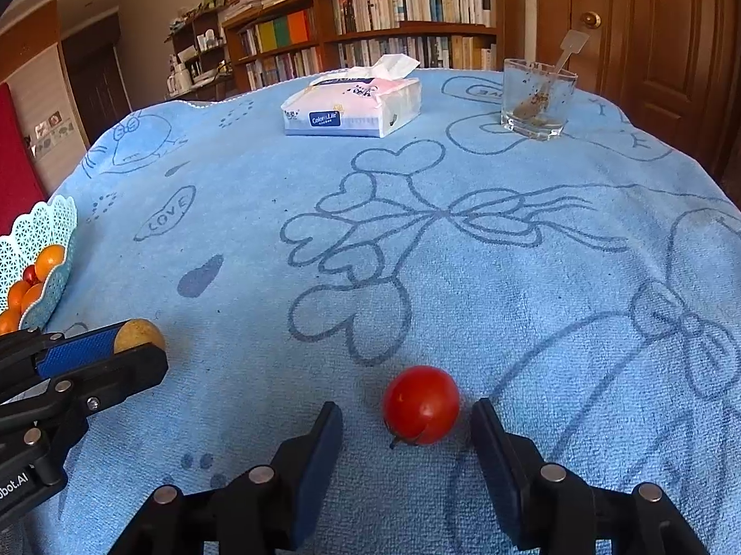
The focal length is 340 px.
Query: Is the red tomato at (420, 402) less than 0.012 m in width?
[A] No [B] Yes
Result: A
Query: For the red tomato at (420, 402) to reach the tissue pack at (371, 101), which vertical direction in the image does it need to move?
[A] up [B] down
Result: A
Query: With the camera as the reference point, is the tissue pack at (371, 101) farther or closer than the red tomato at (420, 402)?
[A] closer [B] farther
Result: B
